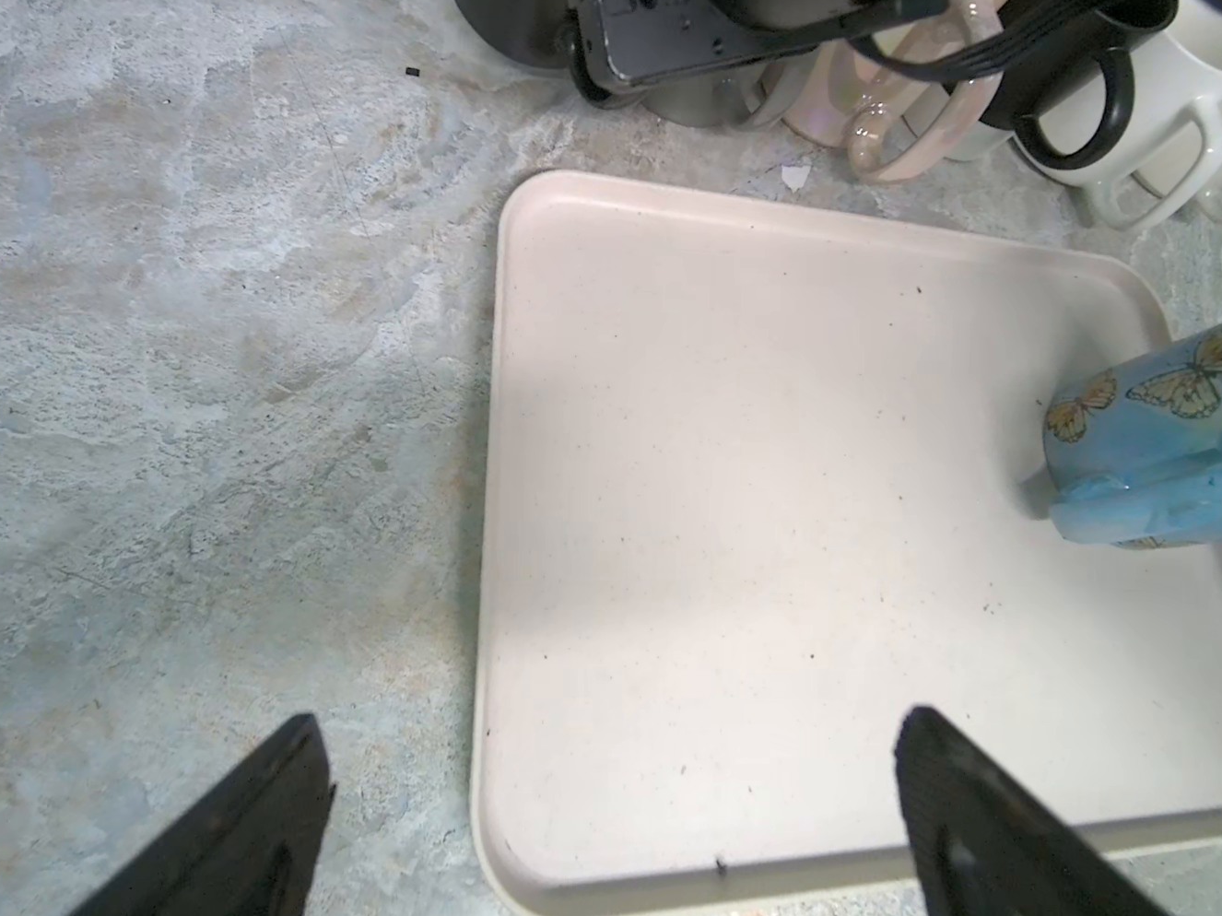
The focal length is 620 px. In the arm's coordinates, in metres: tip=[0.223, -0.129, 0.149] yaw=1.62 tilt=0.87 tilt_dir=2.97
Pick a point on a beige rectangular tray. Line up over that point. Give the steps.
Beige rectangular tray: pixel (772, 560)
Going straight down, the gripper lands at: (513, 678)
Gap right in the image ≈ 0.107 m
Gap up in the image ≈ 0.041 m
Image right, in the arm's axes = (cos(yaw), sin(yaw)) = (cos(1.62), sin(1.62)) = (-0.049, 0.999)
Image up, in the arm's axes = (-sin(yaw), cos(yaw)) = (-0.999, -0.049)
Move = gap right × image right + gap up × image up = 0.107 × (-0.049, 0.999) + 0.041 × (-0.999, -0.049) = (-0.046, 0.105) m
New position = tip + move = (0.223, -0.129) + (-0.046, 0.105) = (0.177, -0.024) m
Length of the move = √((-0.046)² + 0.105²) = 0.115 m
Lined up already (within 0.02 m)? 0.115 ≥ 0.02, so no
